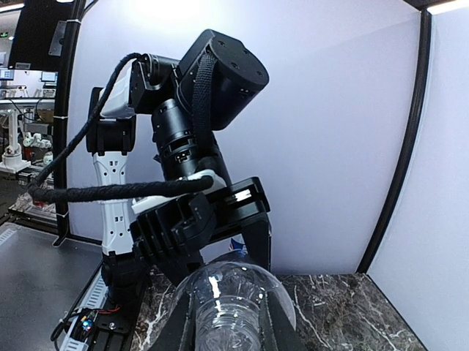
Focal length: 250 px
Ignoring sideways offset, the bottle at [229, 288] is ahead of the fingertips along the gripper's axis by 0.9cm.
